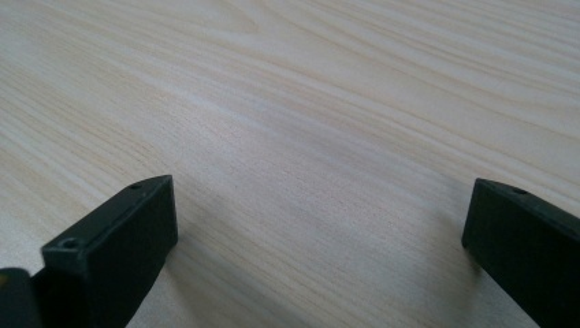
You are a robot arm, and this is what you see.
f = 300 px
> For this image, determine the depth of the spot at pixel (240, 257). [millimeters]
95
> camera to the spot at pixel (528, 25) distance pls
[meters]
0.145
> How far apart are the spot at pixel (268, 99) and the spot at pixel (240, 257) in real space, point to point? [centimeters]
6.4
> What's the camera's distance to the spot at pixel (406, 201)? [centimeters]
10.4
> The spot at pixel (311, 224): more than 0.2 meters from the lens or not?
no
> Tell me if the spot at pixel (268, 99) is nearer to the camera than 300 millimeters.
yes
